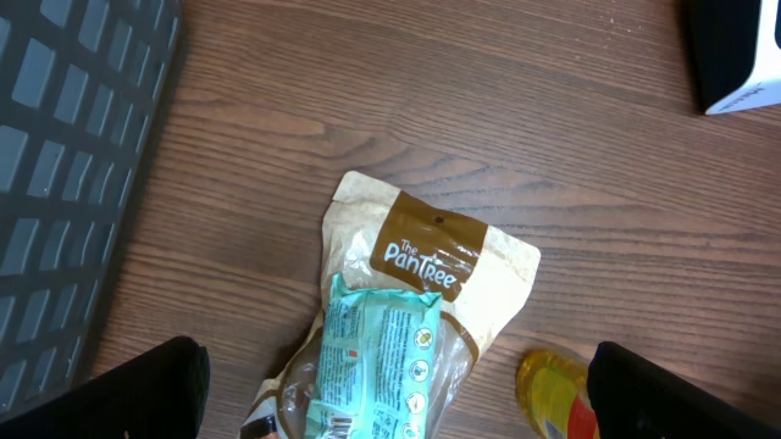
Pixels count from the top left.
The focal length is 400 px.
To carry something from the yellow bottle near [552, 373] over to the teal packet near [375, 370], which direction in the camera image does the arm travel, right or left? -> left
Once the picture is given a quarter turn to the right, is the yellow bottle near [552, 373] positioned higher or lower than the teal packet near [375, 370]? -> lower
